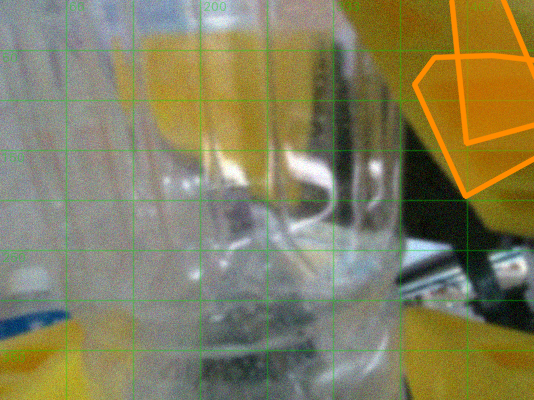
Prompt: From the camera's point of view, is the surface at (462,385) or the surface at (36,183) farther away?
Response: the surface at (36,183)

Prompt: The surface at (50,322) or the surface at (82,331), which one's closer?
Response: the surface at (82,331)

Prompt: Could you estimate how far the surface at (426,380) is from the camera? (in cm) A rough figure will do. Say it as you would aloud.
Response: eight centimetres

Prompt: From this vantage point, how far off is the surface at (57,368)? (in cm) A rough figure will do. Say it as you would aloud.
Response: six centimetres

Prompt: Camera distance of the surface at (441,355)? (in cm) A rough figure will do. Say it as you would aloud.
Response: seven centimetres

